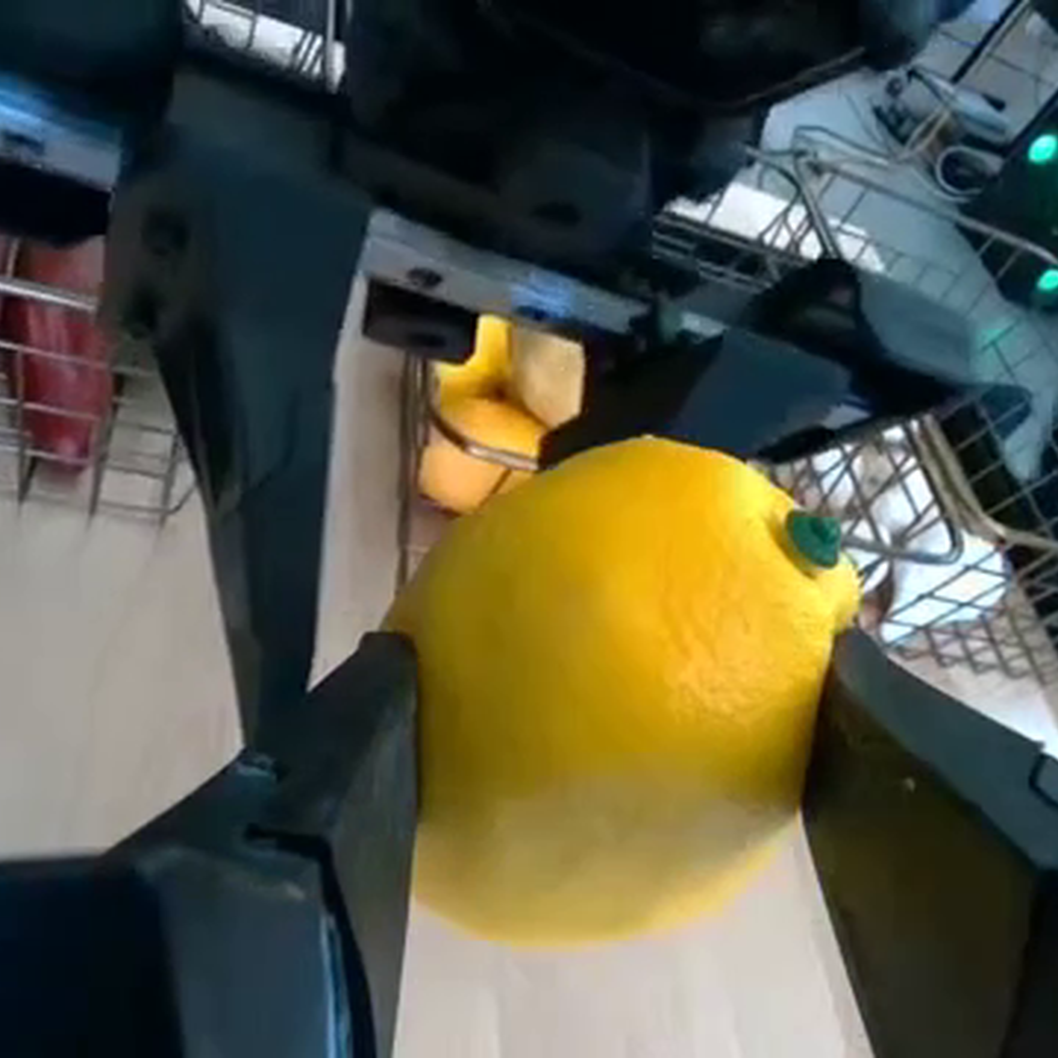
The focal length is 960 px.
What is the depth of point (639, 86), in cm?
13.7
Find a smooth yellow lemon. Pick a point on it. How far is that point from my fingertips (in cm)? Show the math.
Where the fingertips would meet: at (604, 688), depth: about 10.9 cm
Smooth yellow lemon: at (618, 692), depth: about 8.9 cm
Forward = object depth - fingertip depth = 8.9 - 10.9 = -2.0 cm
Right of the fingertips: about -0.1 cm
Down from the fingertips: about -0.3 cm
Straight-line distance = sqrt(forward^2 + right^2 + down^2) = sqrt((-2.0)^2 + (-0.1)^2 + (-0.3)^2) = 2.0 cm
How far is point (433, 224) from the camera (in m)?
0.148
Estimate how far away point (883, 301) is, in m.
0.173
